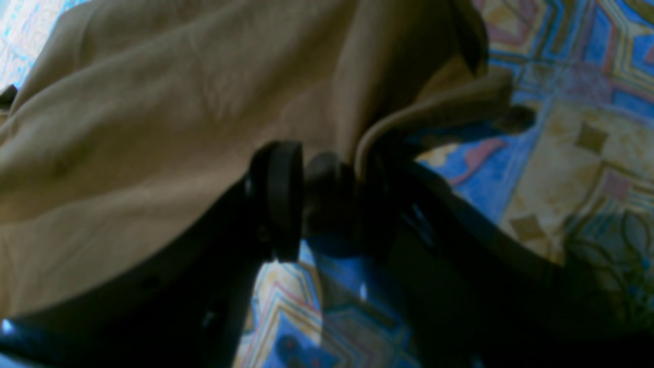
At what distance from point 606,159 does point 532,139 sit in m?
0.02

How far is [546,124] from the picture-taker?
3.43 inches

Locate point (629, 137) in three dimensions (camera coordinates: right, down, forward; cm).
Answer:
(8.7, -1.3, 7.9)

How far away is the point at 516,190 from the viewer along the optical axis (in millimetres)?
88

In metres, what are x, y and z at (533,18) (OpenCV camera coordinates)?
(0.069, -0.055, 0.092)

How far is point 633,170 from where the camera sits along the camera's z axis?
0.255 ft

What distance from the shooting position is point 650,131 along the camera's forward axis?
0.08m

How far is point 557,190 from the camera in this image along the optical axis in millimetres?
84

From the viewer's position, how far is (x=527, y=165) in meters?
0.09

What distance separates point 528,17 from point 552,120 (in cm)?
3.6

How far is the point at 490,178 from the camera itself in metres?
0.09

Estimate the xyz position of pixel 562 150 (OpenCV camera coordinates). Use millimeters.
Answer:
(72, -10, 85)

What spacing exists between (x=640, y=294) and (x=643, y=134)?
44mm

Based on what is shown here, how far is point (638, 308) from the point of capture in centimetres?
7.4

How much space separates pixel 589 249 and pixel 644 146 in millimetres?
32

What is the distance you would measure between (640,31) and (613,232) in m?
0.06

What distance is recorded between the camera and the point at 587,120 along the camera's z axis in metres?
0.08
